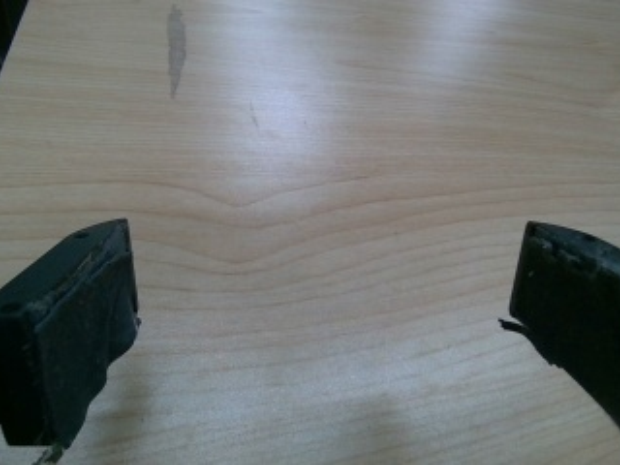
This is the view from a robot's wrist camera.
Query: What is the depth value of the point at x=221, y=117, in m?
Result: Around 0.180 meters
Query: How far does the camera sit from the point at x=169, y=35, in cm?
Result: Around 21.3 centimeters
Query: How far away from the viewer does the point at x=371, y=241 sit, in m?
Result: Around 0.154 meters
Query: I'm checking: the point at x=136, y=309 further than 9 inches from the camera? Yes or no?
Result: No
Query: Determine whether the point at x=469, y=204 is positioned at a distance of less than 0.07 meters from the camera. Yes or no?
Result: No
